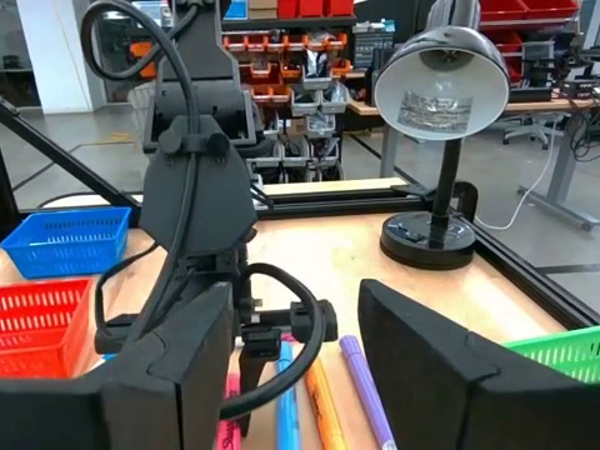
1. Taking horizontal pixel position as a number rising toward the right, does the pink highlighter @ column 233, row 433 score lower than the marker @ column 349, row 344?
1: yes
2: no
1
2. Looking from the camera, where would a wedge on the marker @ column 349, row 344 stop it from drifting sideways into the pink highlighter @ column 233, row 433, right or left?
1: left
2: right
1
3. Would turning the camera right reduce the error in centring the green basket @ column 599, row 354?
1: no
2: yes
2
4. Would the green basket @ column 599, row 354 mostly fit inside a crop of the image's right half?
1: yes
2: no
1
